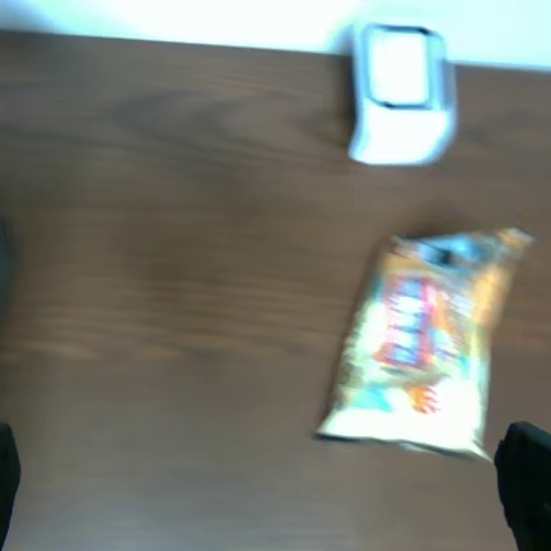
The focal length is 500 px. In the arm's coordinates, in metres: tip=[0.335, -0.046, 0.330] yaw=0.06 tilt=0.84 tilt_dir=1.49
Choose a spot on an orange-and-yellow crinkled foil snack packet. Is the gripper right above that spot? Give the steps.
Orange-and-yellow crinkled foil snack packet: pixel (410, 398)
Where the gripper would land: (184, 466)
Offset right in the picture ~ 0.182 m
Offset up in the picture ~ 0.054 m
Picture right, in the arm's axes = (cos(yaw), sin(yaw)) = (cos(0.06), sin(0.06)) = (0.998, 0.060)
Picture up, in the arm's axes = (-sin(yaw), cos(yaw)) = (-0.060, 0.998)
Move = offset right * picture right + offset up * picture up = 0.182 * (0.998, 0.060) + 0.054 * (-0.060, 0.998) = (0.178, 0.065) m
New position = tip + move = (0.335, -0.046) + (0.178, 0.065) = (0.513, 0.019) m
Length of the move = sqrt(0.178**2 + 0.065**2) = 0.189 m
Lined up (within 0.02 m)? 0.189 >= 0.02, so no
